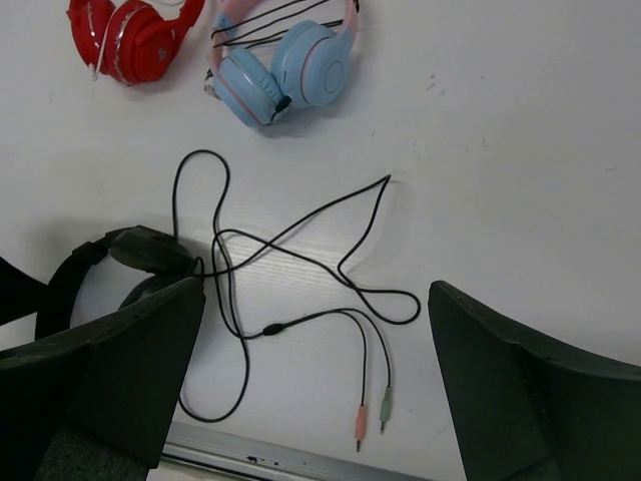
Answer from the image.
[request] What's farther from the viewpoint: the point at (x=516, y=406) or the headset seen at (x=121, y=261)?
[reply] headset seen at (x=121, y=261)
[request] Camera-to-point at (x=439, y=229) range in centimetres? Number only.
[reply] 40.5
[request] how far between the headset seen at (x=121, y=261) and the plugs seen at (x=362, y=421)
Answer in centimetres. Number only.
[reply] 29.1
